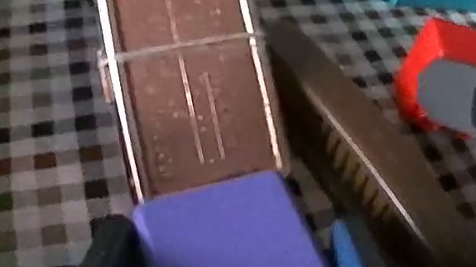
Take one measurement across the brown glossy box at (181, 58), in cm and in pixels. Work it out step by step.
Physical size ≈ 4.2 cm
Opposite edges: (105, 75), (262, 41)
Apparent size = √((262 - 105)² + (75 - 41)²) = 161 px
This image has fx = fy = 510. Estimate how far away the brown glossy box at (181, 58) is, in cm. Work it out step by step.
Distance from the camera = focal length · physical size / apparent size = 510 · 4.2 / 161 = 13.3 cm
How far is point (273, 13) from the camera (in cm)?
20.1
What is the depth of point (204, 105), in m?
0.128
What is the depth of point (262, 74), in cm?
13.3
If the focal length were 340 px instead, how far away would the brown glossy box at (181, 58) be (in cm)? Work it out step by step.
Distance from the camera = focal length · physical size / apparent size = 340 · 4.2 / 161 = 8.9 cm
